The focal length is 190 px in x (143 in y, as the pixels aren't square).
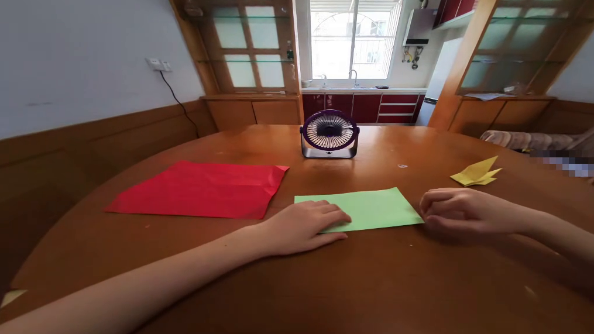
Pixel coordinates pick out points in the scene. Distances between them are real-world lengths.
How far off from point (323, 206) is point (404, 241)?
13.8 cm

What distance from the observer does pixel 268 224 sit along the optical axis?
256mm

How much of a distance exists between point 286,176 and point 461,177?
40.8 cm

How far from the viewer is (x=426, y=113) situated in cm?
228.8

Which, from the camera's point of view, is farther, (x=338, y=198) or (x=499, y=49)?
(x=499, y=49)

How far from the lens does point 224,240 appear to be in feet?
0.798

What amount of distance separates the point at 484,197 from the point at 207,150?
709mm

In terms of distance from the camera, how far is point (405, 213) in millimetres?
299

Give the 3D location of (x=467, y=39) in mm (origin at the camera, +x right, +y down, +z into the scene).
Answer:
(1431, -1433, 1303)

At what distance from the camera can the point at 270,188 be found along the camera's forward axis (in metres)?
0.417

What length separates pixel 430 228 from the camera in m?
0.272

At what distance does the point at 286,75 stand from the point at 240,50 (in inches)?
18.07

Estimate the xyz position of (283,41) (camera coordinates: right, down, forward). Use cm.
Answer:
(-11.0, -141.2, 154.6)

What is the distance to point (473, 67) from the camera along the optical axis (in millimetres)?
1363

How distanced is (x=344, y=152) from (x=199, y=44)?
196.8 cm

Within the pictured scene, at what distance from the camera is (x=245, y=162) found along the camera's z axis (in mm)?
547

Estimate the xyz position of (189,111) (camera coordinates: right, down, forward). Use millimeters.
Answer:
(-858, -609, 1652)

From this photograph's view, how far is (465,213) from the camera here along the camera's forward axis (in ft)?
0.709

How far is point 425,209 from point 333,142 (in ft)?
1.051
